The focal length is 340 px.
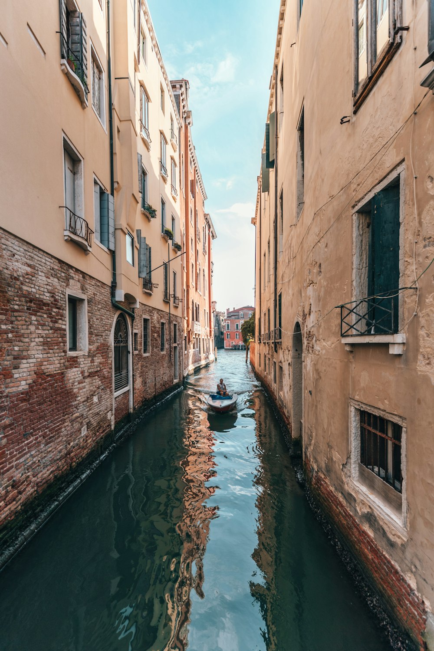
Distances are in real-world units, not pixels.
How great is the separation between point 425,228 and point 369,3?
2873mm

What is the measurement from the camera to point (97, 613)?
11.2 ft

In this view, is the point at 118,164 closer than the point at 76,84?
No

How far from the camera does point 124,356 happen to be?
1003 centimetres

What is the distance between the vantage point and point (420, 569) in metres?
2.61

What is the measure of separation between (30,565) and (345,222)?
5658mm

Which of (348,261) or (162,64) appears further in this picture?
(162,64)

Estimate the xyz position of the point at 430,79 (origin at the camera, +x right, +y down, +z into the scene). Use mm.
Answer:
(1511, -1741, 2393)

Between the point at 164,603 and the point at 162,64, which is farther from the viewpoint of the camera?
the point at 162,64

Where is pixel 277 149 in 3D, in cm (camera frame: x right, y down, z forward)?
(207, -596, 1149)

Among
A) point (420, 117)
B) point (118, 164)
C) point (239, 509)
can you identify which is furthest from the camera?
point (118, 164)

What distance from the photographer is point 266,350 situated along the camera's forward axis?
1673 cm

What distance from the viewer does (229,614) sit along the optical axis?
3.47m

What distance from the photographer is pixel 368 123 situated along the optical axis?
3.63 m

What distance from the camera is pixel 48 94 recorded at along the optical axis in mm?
5348

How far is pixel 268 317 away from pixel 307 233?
9.97 m

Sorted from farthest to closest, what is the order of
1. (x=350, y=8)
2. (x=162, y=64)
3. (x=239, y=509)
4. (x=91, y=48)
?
(x=162, y=64) > (x=91, y=48) > (x=239, y=509) > (x=350, y=8)

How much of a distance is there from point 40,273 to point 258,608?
16.6 ft

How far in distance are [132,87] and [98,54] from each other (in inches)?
82.9

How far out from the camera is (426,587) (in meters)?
2.52

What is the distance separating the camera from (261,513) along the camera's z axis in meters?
5.45

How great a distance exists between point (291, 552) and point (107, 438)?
5.02 metres

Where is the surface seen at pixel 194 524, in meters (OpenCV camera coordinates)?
(-0.34, 3.01, 5.11)
